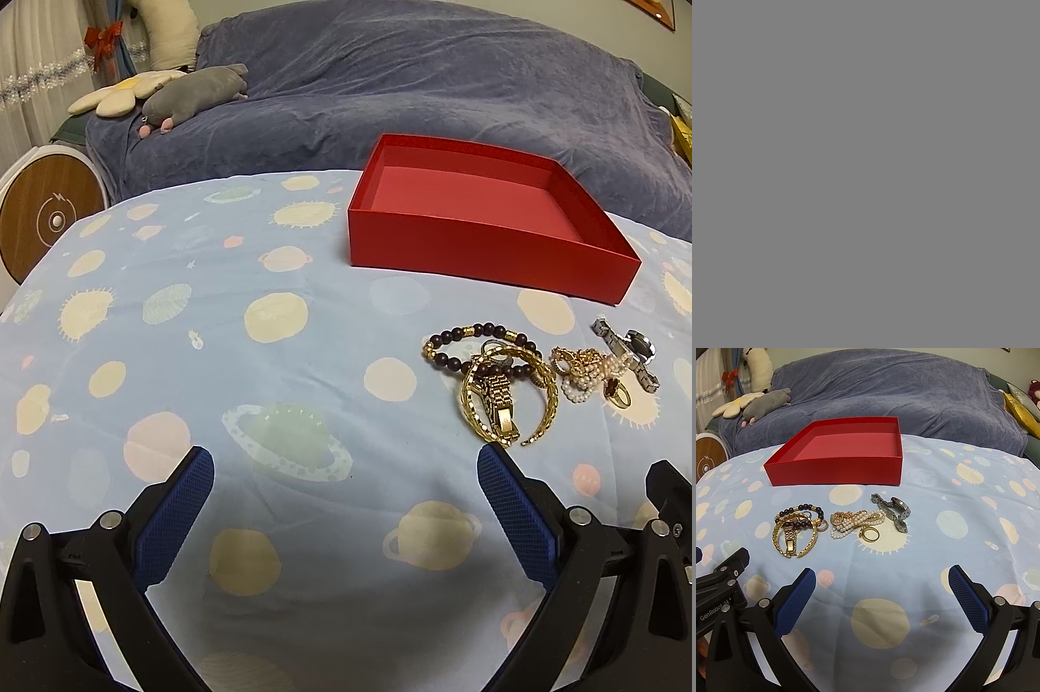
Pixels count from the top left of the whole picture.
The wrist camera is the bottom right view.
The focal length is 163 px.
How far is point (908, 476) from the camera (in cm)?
27.1
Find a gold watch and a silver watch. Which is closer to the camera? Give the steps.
Gold watch: pixel (791, 536), depth: about 17.7 cm
Silver watch: pixel (894, 512), depth: about 21.2 cm
Compare the depths: 17.7 < 21.2
Answer: gold watch
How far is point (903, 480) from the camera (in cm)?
26.3
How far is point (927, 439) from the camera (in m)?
0.396
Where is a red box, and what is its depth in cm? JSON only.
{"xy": [838, 472], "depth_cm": 23.7}
